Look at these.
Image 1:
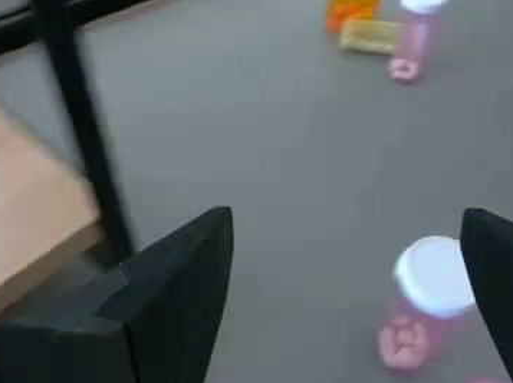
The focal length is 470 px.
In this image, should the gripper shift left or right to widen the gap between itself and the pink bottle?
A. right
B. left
B
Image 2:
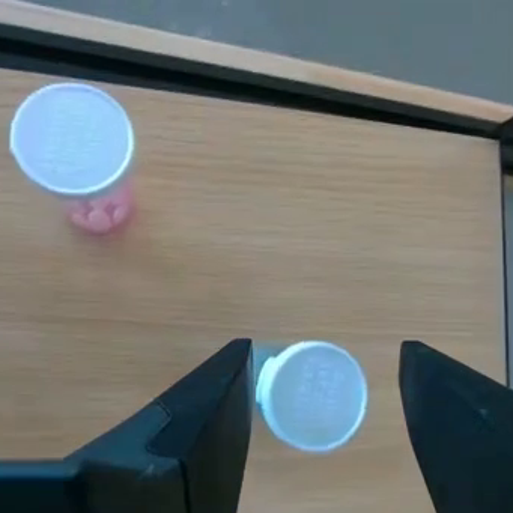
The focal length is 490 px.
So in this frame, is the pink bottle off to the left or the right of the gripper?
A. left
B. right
A
